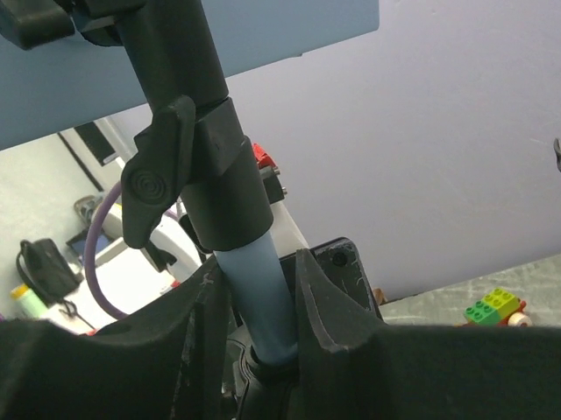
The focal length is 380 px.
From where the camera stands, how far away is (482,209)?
0.64 meters

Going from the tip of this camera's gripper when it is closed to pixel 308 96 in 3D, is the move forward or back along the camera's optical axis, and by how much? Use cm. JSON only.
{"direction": "forward", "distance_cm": 48.8}

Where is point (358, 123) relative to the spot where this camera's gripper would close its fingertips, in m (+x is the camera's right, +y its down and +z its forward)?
(0.136, -0.162, 0.484)

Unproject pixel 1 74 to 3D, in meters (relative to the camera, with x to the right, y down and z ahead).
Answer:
(-0.079, -0.038, 0.106)

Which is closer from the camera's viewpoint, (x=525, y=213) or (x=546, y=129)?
(x=546, y=129)

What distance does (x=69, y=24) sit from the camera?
0.329 ft

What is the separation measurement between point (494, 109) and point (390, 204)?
0.22 metres

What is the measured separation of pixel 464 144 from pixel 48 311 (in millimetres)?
2360

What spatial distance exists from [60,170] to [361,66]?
2907 millimetres

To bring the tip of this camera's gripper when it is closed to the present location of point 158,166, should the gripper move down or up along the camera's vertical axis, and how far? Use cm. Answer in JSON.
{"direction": "up", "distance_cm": 2.9}

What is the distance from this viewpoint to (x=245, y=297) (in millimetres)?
119

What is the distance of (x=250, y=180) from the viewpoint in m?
0.11

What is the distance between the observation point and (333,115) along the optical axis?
2.093 feet

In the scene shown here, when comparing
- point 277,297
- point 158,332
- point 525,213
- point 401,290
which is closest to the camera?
point 158,332

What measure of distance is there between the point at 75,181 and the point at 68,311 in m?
1.16

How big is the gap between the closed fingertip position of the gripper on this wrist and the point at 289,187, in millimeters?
577

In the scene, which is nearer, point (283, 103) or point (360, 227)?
point (283, 103)

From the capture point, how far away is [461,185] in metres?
0.63

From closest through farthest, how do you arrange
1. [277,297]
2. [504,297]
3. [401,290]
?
[277,297] → [504,297] → [401,290]

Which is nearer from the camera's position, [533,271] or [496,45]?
[496,45]

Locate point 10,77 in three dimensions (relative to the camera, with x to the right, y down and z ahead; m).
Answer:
(-0.077, -0.038, 0.107)

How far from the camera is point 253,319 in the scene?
0.403 ft

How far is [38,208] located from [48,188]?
20.0 centimetres

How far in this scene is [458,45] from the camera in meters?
0.54

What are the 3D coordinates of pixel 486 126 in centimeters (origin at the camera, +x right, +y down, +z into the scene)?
(31.5, -12.8, 57.8)

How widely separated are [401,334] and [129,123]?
77.4 cm

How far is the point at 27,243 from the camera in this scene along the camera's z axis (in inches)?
90.56
